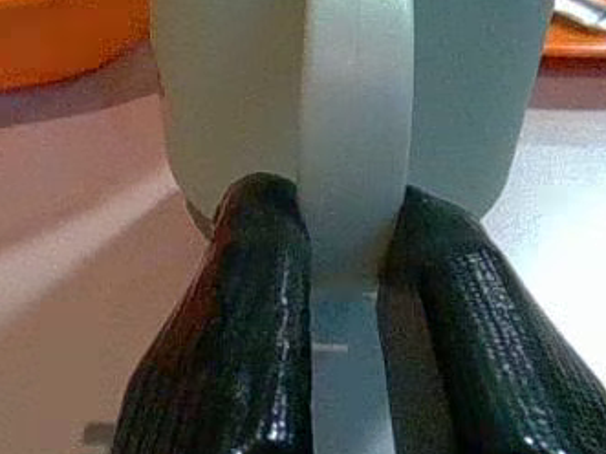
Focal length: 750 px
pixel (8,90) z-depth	223 millimeters.
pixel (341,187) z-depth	88 millimeters.
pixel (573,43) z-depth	218 millimeters.
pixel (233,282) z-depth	73 millimeters.
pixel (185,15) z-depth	124 millimeters.
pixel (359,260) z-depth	94 millimeters.
